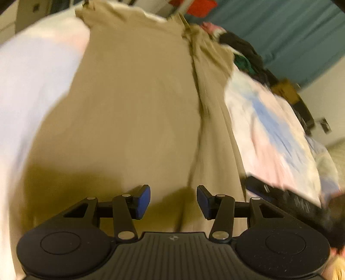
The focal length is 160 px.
**How long would a straight line from the point at (x=292, y=40) to the point at (x=92, y=167) be, in centimeters? A rough figure will do.**
198 cm

**How long would a straight line from the point at (x=242, y=31) to the point at (x=46, y=110) be, in centimeters? A rough figure will do.**
169 cm

**How long would a straight line from the point at (x=70, y=250) to the point at (x=188, y=18) be, in centimeters? A rough figure will do.**
166 cm

